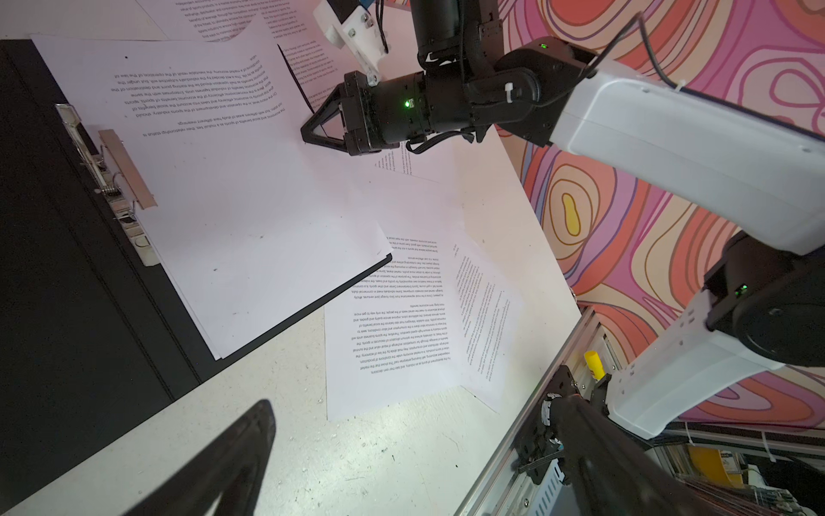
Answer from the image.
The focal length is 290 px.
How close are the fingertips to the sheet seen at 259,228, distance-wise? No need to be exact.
About 28 centimeters.
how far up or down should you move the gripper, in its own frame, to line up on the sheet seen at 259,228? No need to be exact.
3 centimeters down.
